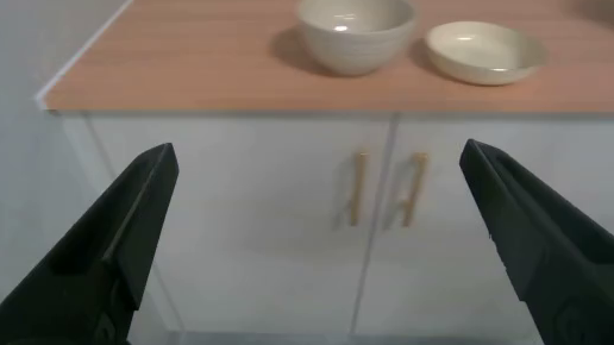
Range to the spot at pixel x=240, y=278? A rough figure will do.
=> Approximately 69 centimetres
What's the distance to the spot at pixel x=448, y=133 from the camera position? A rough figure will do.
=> Approximately 46 centimetres
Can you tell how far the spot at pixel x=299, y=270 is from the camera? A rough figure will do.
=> Approximately 67 centimetres
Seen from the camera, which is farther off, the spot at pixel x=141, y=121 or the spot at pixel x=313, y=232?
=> The spot at pixel x=313, y=232
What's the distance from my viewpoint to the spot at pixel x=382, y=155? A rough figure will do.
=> Approximately 49 centimetres
